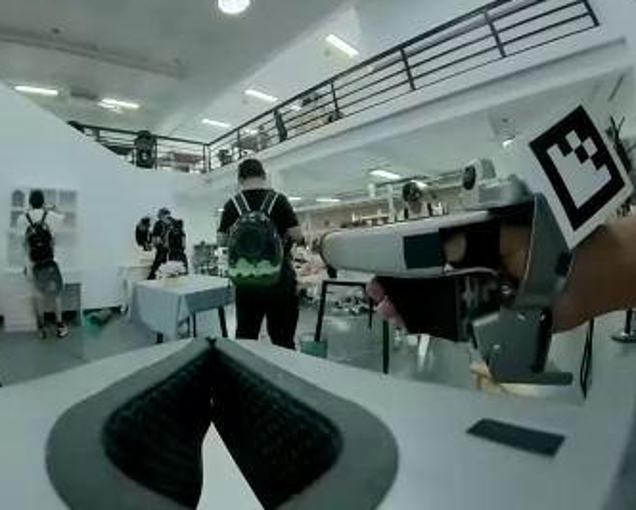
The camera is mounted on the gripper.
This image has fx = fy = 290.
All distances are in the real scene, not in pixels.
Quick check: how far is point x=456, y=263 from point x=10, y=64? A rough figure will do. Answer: The distance separating point x=456, y=263 and point x=10, y=64 is roughly 950 centimetres.
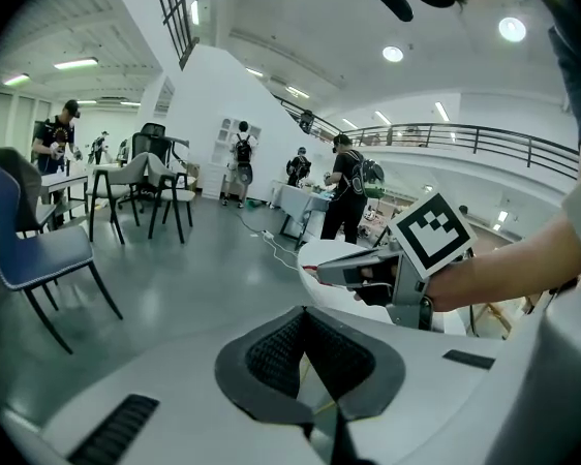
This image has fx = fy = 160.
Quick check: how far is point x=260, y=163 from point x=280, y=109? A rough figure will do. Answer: The distance separating point x=260, y=163 and point x=280, y=109 is roughly 166 centimetres.
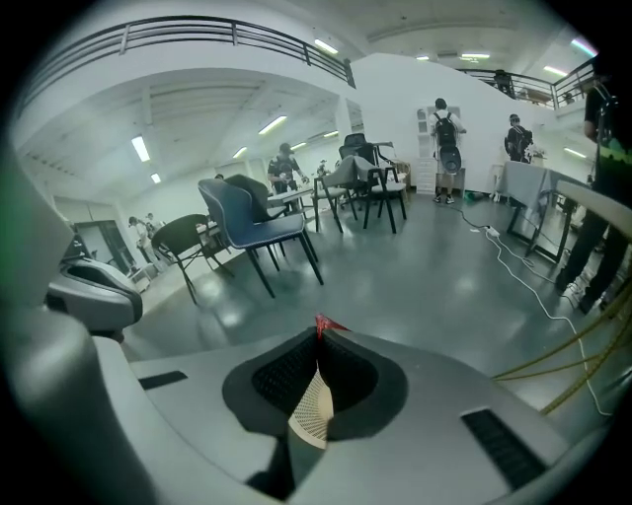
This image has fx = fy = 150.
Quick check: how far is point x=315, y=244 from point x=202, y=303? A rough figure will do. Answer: The distance separating point x=315, y=244 and point x=202, y=303 is roughly 124 centimetres.
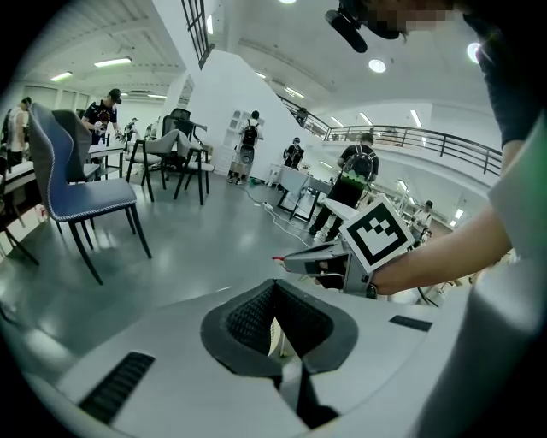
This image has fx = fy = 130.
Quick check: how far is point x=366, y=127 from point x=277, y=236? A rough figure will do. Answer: The distance separating point x=366, y=127 and point x=277, y=236 is roughly 662 centimetres.
